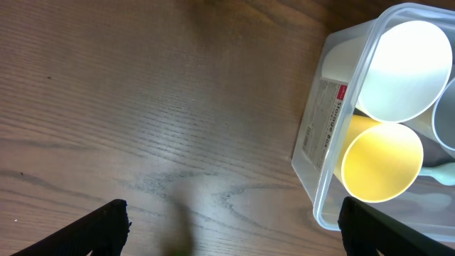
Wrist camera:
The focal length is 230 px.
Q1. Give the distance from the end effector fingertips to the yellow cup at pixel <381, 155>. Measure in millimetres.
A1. Approximately 206 millimetres

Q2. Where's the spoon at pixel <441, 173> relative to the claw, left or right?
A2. Right

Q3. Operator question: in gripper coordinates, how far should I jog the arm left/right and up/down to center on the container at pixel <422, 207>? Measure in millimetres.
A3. Right: 283 millimetres and down: 178 millimetres

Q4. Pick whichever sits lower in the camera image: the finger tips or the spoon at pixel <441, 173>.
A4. The finger tips

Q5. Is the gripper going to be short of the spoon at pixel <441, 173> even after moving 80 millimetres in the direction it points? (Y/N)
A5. Y

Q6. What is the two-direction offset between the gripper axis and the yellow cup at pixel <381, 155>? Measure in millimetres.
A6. Right: 154 millimetres and down: 54 millimetres

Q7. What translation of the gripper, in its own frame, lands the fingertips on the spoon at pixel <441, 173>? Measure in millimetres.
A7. Right: 273 millimetres, down: 108 millimetres and forward: 168 millimetres

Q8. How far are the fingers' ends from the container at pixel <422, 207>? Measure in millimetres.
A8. Approximately 380 millimetres

